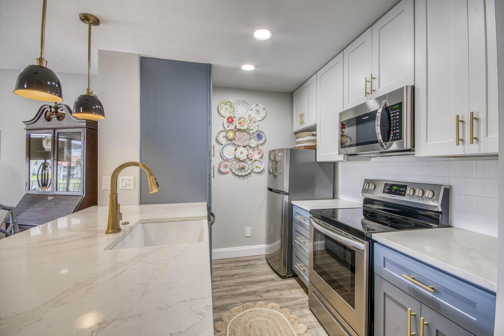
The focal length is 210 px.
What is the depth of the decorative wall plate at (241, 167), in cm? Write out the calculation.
Endpoints: (230, 167), (252, 167)
Actual size ≈ 31.4 cm
Apparent size = 252 - 230 = 22 px
Depth = focal length * actual size / apparent size = 210 * 31.4 / 22 = 299.7 cm
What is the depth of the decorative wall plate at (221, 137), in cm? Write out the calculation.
Endpoints: (222, 129), (222, 144)
Actual size ≈ 21.8 cm
Apparent size = 144 - 129 = 15 px
Depth = focal length * actual size / apparent size = 210 * 21.8 / 15 = 305.2 cm
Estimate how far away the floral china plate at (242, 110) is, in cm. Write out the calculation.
Endpoints: (241, 100), (241, 117)
Actual size ≈ 23.8 cm
Apparent size = 117 - 100 = 17 px
Depth = focal length * actual size / apparent size = 210 * 23.8 / 17 = 294.0 cm
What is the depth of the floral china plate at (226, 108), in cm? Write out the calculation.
Endpoints: (225, 100), (225, 117)
Actual size ≈ 24.4 cm
Apparent size = 117 - 100 = 17 px
Depth = focal length * actual size / apparent size = 210 * 24.4 / 17 = 301.4 cm
